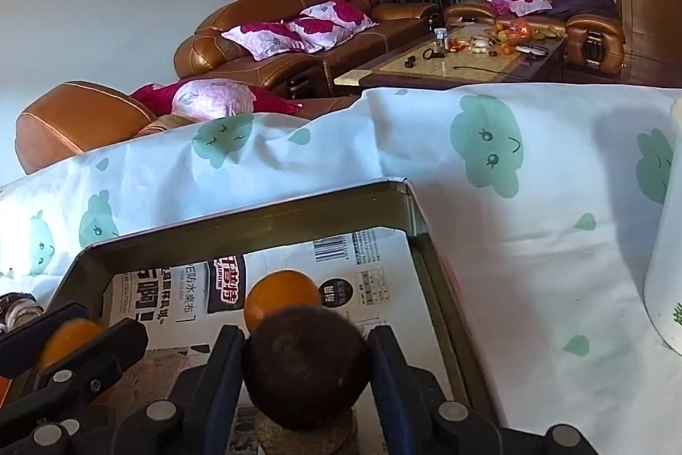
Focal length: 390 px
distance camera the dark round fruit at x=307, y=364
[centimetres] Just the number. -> 10.1
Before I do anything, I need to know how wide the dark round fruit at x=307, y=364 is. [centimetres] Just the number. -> 3.5
